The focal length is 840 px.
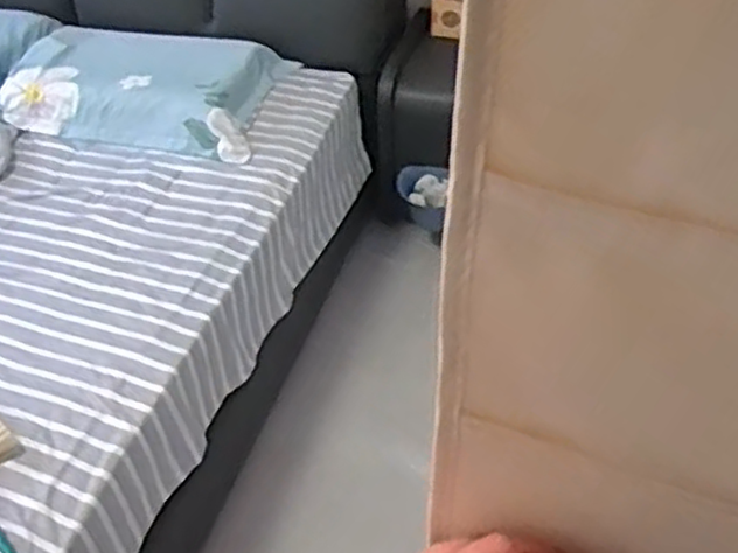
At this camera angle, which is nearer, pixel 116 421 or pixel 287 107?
pixel 116 421

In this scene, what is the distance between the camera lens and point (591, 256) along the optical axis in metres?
0.249

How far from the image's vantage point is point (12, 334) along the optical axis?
151.3 centimetres

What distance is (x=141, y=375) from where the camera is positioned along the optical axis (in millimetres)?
1404

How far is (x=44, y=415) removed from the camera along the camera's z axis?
132.4 centimetres

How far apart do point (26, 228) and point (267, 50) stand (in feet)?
2.574

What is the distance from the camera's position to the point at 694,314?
25.2 centimetres

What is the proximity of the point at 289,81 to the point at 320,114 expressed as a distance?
0.561ft

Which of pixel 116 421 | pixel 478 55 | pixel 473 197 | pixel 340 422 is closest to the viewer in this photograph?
pixel 478 55

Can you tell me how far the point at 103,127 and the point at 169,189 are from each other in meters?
0.258

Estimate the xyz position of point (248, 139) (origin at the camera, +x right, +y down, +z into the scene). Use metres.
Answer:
(-0.277, -0.311, 1.869)

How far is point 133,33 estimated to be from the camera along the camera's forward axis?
212.6cm

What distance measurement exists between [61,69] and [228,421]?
1012 mm

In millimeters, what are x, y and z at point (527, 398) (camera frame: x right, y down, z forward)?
(57, 45, 318)

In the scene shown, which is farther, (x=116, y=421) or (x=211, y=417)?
(x=211, y=417)

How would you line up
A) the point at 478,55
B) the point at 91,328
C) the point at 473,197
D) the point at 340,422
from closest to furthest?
1. the point at 478,55
2. the point at 473,197
3. the point at 91,328
4. the point at 340,422

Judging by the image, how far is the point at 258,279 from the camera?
166.2 centimetres

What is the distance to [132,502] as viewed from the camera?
1369mm

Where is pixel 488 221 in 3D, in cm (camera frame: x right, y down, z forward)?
(3.5, -1.7, 25.5)

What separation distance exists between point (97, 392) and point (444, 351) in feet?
3.845

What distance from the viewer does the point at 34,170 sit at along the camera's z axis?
1.863 meters

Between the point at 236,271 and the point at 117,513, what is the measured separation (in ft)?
1.628

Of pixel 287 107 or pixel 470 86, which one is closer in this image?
pixel 470 86
